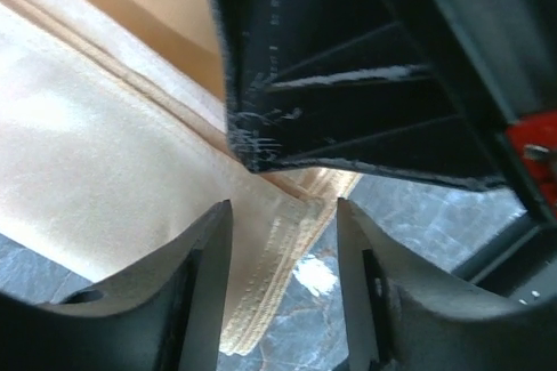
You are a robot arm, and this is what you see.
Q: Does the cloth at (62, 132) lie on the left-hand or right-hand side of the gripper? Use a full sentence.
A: To bring the tool in line with the cloth at (62, 132), nudge it left.
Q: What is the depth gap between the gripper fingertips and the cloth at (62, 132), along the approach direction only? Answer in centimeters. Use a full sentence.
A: Depth-wise, along the approach, the cloth at (62, 132) lies in front of the fingers by 2 centimeters.
